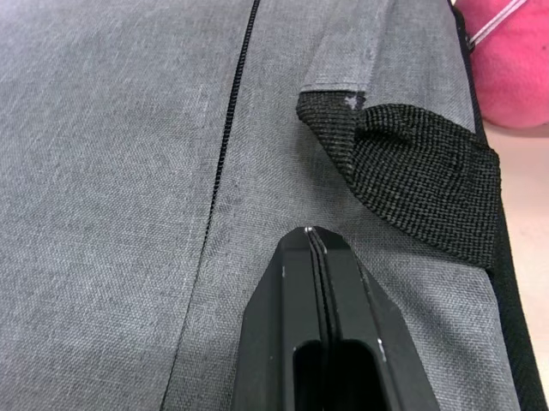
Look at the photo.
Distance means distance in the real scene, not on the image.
- distance pixel (126, 48) to pixel (414, 17): 11.1 cm
- line length pixel (442, 80) to pixel (335, 84): 4.7 cm
- distance to pixel (126, 48) minus distance to pixel (328, 194): 2.4 cm
- pixel (134, 213) camera distance: 10.1 cm
- sensor-to-pixel (247, 340) distance: 6.3 cm
- pixel (442, 80) z-depth: 11.8 cm
- estimated 3D distance, pixel (328, 194) to pixel (134, 213): 5.9 cm
- pixel (414, 17) range from camera: 12.8 cm
